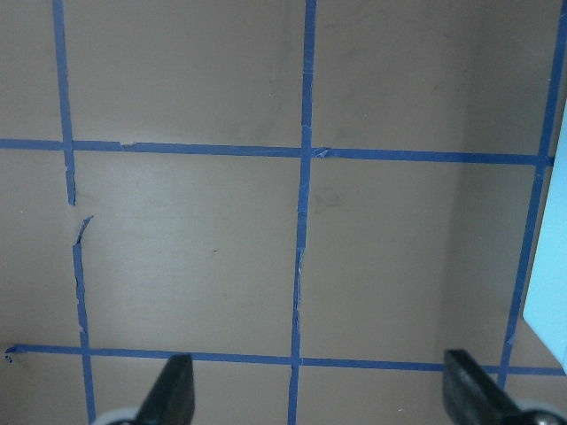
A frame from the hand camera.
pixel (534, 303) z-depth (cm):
43
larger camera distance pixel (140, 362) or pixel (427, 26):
pixel (140, 362)
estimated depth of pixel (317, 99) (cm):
41
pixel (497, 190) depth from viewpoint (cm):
42
